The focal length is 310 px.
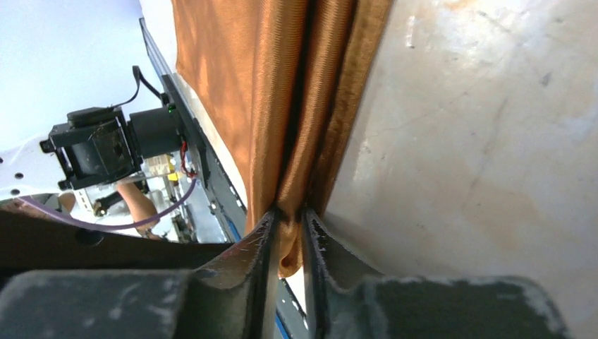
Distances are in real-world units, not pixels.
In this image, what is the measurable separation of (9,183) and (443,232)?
41.8cm

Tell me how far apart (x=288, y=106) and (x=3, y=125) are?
72.2cm

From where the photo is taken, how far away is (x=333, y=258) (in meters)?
0.085

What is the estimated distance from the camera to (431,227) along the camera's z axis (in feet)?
0.274

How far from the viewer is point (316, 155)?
0.124 metres

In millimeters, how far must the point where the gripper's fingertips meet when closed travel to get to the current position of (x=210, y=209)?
290

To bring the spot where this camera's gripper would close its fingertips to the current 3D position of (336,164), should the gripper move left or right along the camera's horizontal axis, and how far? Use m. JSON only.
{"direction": "right", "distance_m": 0.018}

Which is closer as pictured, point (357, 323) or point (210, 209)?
point (357, 323)

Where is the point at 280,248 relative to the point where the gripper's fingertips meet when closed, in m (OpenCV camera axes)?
(-0.006, 0.019, 0.007)

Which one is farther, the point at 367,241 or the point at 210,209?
the point at 210,209

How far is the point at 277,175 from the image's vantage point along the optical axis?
0.436 feet

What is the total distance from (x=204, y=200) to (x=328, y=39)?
0.414 metres

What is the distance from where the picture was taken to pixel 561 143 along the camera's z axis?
5.1 cm

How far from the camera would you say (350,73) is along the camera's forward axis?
0.303 ft

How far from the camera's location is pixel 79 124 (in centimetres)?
34.5

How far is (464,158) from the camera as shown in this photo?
0.068 m

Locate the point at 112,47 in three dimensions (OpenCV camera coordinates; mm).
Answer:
(-366, -242, 591)

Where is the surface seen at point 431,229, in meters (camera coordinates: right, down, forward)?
(0.036, 0.016, 0.083)

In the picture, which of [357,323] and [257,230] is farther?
[257,230]

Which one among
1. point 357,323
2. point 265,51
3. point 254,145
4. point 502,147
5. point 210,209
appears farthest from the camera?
point 210,209

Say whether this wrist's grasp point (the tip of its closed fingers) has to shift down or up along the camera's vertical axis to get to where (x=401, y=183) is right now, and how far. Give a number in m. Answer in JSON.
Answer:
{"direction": "up", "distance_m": 0.017}

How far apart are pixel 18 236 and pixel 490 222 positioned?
141 millimetres

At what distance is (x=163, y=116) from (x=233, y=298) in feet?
1.327

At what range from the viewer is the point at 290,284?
0.220m

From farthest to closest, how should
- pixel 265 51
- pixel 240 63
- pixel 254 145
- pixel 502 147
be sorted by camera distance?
1. pixel 240 63
2. pixel 254 145
3. pixel 265 51
4. pixel 502 147

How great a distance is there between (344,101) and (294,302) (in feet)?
0.566

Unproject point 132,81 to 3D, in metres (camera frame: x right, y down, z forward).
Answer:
(-0.359, -0.193, 0.650)
